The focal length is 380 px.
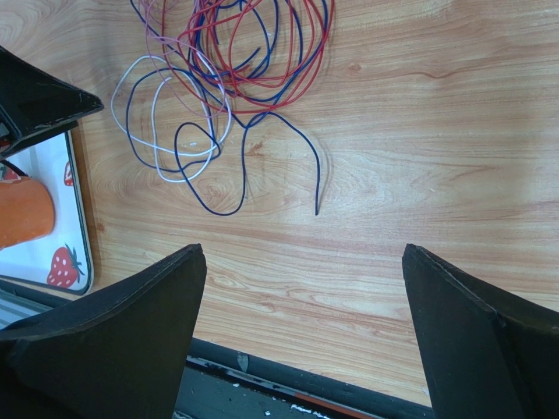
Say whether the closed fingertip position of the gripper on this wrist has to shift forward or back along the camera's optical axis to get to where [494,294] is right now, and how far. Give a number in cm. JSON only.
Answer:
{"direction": "back", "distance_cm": 6.3}

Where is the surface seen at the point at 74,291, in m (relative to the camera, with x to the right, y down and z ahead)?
(-0.270, 0.109, 0.514)

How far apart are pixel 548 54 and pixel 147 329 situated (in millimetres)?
250

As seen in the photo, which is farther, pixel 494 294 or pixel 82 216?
pixel 82 216

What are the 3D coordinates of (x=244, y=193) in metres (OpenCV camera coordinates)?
(-0.032, -0.015, 0.348)

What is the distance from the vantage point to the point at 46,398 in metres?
0.064

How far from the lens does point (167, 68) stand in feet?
1.208

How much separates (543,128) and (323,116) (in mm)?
148

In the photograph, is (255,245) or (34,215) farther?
(34,215)

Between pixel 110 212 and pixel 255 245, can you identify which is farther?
pixel 110 212

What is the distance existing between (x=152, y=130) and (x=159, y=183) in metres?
0.056

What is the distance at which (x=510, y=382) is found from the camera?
67mm

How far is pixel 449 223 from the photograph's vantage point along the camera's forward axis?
25.3cm

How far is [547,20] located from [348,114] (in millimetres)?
133

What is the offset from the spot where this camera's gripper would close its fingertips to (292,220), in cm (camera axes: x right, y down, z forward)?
(0.2, -0.7, 17.5)

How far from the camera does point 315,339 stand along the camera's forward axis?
333 millimetres

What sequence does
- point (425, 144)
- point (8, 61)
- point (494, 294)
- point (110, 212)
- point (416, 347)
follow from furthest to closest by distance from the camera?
point (110, 212), point (8, 61), point (416, 347), point (425, 144), point (494, 294)

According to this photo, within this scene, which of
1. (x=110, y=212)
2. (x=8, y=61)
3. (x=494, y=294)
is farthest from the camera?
(x=110, y=212)

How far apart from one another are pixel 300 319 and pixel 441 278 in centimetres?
25.0

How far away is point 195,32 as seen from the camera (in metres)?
0.345

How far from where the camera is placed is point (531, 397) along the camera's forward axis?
62 mm

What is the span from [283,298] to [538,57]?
26.4 centimetres

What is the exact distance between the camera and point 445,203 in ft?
0.829

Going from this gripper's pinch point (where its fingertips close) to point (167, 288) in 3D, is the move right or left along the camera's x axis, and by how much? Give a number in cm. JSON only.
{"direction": "left", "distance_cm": 4.2}

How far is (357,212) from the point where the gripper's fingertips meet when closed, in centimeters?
15.1

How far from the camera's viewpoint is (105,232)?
1.572 ft

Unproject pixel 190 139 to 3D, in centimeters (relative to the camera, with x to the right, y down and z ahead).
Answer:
(-8.7, -6.8, 37.4)
